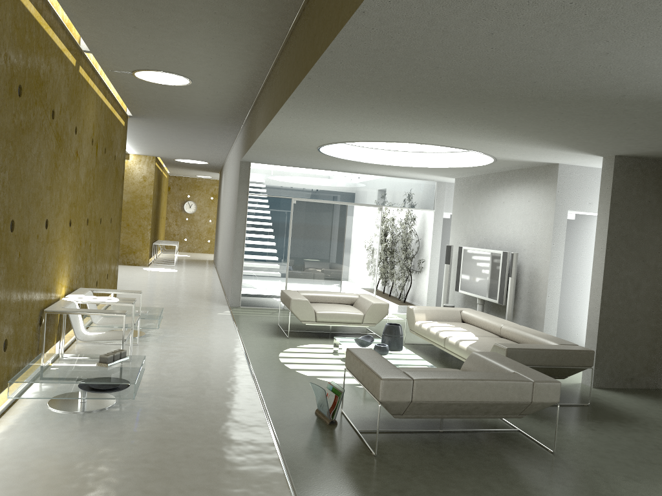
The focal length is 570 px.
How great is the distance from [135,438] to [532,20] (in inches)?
145

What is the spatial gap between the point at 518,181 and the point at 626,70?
5.19 metres

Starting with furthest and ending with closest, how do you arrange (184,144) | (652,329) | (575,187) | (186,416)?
(184,144) → (575,187) → (652,329) → (186,416)

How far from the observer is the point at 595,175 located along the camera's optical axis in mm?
7709

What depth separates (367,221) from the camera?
11122 millimetres

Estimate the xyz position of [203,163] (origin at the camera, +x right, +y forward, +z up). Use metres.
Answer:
(-4.04, 18.16, 2.67)

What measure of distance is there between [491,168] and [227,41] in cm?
485

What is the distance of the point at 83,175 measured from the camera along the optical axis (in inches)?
266

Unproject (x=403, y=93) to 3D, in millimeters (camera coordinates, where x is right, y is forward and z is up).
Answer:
(556, 4421, 1194)

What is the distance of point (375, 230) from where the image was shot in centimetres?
1117

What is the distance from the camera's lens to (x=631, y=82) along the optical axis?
366 cm

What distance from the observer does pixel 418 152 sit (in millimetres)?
9189

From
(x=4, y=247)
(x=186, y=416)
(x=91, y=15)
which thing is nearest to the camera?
(x=4, y=247)

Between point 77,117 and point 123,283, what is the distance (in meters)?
7.22

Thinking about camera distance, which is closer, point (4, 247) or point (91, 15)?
point (4, 247)

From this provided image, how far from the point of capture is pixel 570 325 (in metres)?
7.94

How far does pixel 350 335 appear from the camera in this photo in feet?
28.6

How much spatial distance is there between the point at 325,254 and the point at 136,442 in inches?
281

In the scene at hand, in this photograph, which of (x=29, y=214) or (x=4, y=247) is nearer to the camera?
(x=4, y=247)

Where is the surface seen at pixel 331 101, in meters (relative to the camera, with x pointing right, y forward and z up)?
(0.00, 4.92, 1.26)

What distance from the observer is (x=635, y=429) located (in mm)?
5229

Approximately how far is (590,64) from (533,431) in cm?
312

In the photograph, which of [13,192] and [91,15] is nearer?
[13,192]
